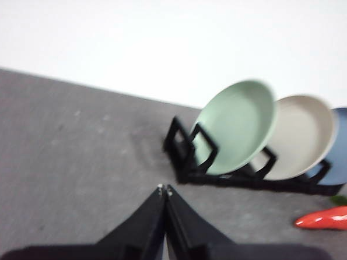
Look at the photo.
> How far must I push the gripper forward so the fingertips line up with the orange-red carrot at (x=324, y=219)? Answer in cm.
That'd be 27.2 cm.
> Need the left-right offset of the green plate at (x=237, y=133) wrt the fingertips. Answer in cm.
Just about 14.2 cm right.
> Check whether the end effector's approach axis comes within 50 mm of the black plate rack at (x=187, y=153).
no
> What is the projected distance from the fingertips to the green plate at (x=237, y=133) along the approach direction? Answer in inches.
About 14.7 in.
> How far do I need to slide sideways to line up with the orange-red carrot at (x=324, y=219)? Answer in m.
Something like 0.279 m right.
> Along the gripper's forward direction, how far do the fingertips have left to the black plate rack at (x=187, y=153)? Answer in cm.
30.6 cm from the fingertips.
